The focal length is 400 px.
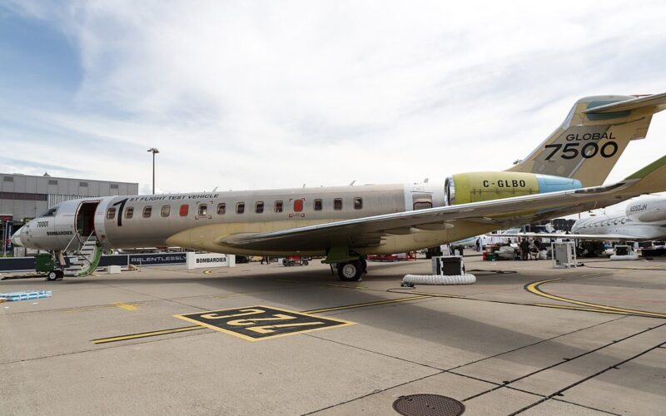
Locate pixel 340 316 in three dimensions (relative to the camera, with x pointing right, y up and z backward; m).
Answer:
(0.16, -2.17, -7.91)

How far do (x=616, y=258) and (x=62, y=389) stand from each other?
33668mm

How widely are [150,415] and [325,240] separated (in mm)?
10027

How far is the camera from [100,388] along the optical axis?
4.14 meters

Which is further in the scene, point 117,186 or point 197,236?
point 117,186

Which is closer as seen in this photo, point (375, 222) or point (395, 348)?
point (395, 348)

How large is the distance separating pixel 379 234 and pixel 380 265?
12030mm

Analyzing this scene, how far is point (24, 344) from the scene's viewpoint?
19.9 ft

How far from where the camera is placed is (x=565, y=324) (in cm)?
683

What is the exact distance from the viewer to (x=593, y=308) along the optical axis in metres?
8.38

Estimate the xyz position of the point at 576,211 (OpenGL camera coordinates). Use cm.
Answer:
(812, -12, -1324)

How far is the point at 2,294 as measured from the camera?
41.2 feet

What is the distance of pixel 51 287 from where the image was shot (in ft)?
48.4

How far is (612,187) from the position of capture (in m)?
5.73

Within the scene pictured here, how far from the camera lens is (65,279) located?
62.1 ft

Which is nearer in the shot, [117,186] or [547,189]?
[547,189]

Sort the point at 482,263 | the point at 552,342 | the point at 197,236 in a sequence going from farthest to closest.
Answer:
1. the point at 482,263
2. the point at 197,236
3. the point at 552,342

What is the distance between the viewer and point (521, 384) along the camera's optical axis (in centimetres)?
407

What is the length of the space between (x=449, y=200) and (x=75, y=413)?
11.9 m

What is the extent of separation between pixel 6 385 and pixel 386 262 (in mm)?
25880

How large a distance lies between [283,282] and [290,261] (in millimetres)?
14971

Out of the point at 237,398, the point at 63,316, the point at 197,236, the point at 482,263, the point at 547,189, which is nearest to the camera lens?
the point at 237,398

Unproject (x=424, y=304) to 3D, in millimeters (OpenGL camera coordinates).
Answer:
(2141, -2238, -9242)
